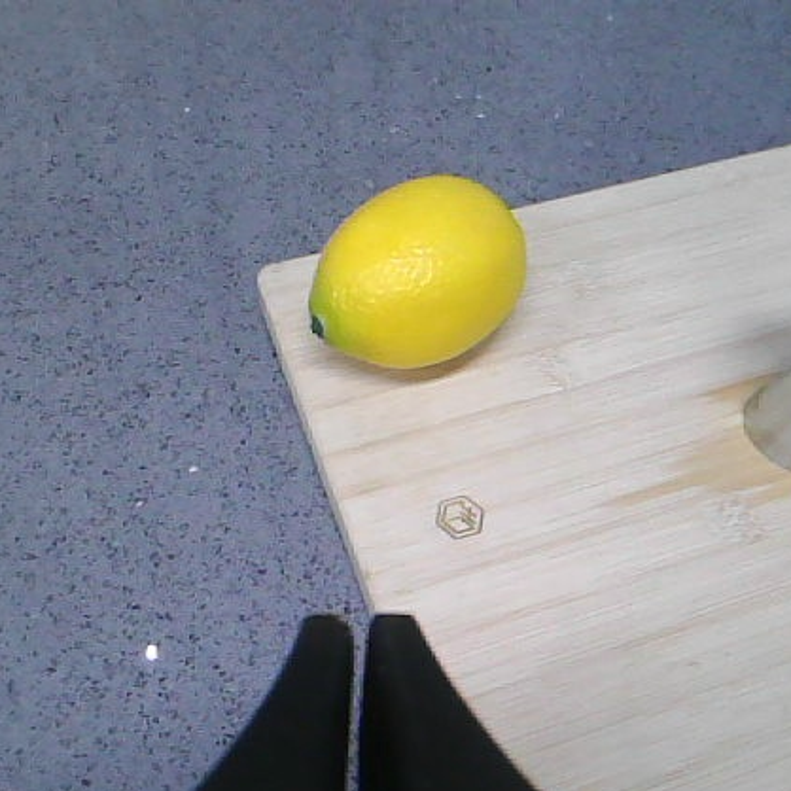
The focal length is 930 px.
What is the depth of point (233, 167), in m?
0.45
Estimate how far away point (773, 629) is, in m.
0.31
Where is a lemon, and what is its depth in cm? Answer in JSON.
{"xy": [421, 273], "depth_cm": 31.8}
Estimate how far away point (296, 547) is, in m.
0.34
